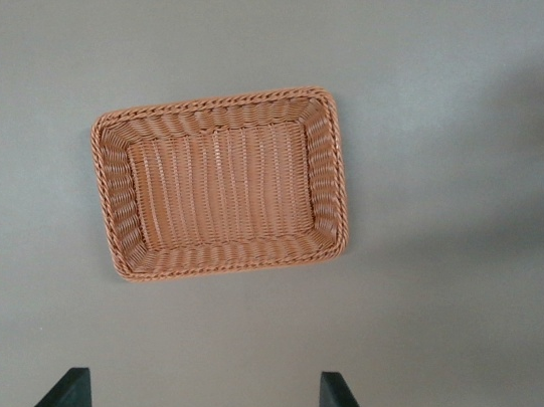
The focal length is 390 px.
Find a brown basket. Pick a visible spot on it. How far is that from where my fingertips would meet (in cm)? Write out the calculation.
Where the fingertips would meet: pixel (205, 392), depth: about 16.4 cm
Brown basket: pixel (214, 185), depth: about 60.7 cm
Ahead = object depth - fingertip depth = 60.7 - 16.4 = 44.3 cm
Right of the fingertips: about -1.4 cm
Down from the fingertips: about -15.6 cm
Distance = sqrt(ahead^2 + right^2 + down^2) = sqrt(44.3^2 + (-1.4)^2 + (-15.6)^2) = 47.0 cm
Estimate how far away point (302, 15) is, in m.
0.571
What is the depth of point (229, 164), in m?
0.601
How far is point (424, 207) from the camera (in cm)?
61.4
